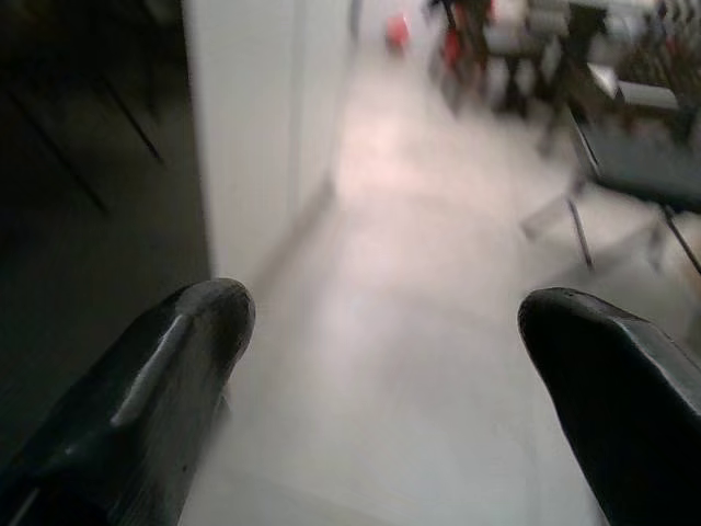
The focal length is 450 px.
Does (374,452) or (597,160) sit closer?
(374,452)

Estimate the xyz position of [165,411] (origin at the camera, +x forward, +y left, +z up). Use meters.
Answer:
(0.065, 0.027, -0.022)

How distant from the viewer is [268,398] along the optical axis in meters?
0.901

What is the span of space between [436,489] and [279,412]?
1.080ft

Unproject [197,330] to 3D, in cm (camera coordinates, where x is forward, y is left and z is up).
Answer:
(7.5, 2.6, -1.2)

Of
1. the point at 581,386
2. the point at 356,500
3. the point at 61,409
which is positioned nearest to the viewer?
the point at 61,409

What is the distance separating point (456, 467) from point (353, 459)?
0.651 ft

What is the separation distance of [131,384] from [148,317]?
0.055ft

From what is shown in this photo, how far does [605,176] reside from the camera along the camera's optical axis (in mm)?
1122

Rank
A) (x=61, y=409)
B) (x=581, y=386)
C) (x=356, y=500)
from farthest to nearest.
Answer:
(x=356, y=500) > (x=581, y=386) > (x=61, y=409)

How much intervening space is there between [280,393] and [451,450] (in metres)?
0.358

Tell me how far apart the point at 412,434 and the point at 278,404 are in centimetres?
27.3

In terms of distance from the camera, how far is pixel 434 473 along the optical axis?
0.837 meters

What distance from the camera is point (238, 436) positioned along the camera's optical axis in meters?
0.846

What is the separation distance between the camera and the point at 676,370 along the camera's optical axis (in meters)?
0.064

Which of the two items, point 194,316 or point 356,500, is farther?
point 356,500

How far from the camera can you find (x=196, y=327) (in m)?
0.075

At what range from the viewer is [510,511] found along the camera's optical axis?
804 mm

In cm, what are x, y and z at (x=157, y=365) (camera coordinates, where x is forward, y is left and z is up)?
(6.4, 2.8, -1.5)

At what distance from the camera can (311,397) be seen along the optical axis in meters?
0.912

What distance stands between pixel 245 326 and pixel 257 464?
814 mm

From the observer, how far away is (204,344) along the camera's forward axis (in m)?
0.079

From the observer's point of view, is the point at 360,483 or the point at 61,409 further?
the point at 360,483
